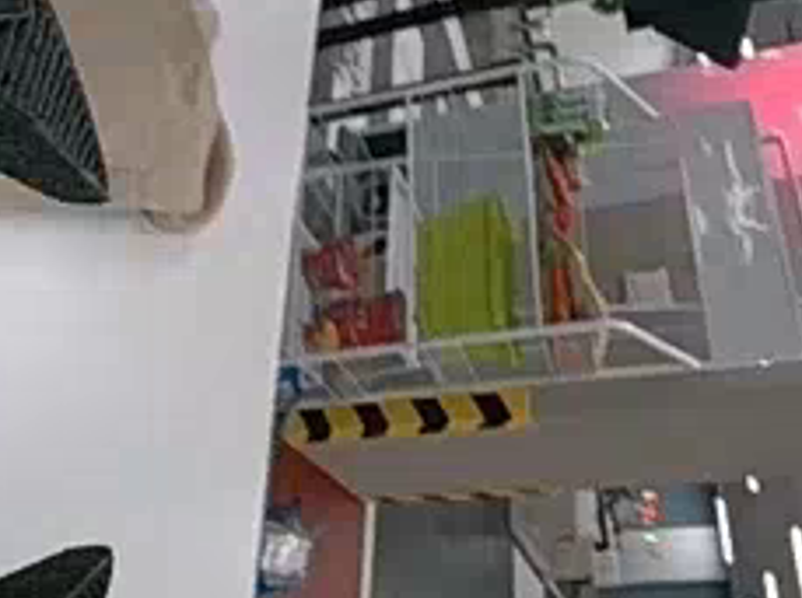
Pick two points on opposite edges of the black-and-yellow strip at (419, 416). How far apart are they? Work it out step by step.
Real size ~ 77.7 cm
Endpoints: (288, 427), (529, 408)
Apparent size = sqrt((529 - 288)**2 + (427 - 408)**2) = 242 px
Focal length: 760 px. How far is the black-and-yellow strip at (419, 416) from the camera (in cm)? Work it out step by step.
Distance from the camera = focal length * real size / apparent size = 760 * 77.7 / 242 = 244.0 cm
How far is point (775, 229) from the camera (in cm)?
172.5
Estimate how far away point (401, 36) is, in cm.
457.4
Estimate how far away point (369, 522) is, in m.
3.225
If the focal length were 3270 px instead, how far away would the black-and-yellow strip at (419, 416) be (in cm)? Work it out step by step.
Distance from the camera = focal length * real size / apparent size = 3270 * 77.7 / 242 = 1049.9 cm
